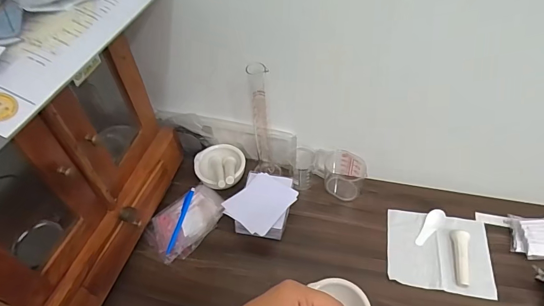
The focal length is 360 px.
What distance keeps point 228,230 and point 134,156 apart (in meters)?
0.210

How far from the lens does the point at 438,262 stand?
601 millimetres

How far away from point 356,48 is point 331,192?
279 millimetres

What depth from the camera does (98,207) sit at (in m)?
0.548

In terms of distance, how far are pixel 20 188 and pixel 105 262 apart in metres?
0.172

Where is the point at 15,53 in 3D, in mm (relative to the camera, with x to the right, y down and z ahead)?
(-252, -98, 356)

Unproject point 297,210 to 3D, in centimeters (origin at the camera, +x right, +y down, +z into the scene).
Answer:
(4.8, 11.0, 69.5)

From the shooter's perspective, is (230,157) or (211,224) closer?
(211,224)

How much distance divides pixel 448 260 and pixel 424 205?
11.0 centimetres

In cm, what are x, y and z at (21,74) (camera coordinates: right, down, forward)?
(-24.0, -7.5, 34.6)

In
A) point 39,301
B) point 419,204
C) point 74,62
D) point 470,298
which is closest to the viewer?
point 74,62

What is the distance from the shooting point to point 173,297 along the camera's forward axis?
2.020 ft

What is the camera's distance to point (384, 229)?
64.7 centimetres

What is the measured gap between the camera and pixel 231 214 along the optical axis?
25.00 inches

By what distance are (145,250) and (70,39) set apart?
391 mm

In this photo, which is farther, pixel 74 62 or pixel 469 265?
pixel 469 265

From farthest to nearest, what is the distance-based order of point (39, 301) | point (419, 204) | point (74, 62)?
1. point (419, 204)
2. point (39, 301)
3. point (74, 62)

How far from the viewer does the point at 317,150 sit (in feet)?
2.284

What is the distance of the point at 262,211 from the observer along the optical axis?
0.634 meters

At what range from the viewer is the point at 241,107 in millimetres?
664

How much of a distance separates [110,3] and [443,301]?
636mm

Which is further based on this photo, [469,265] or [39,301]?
[469,265]

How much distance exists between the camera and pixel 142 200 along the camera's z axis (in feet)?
2.037
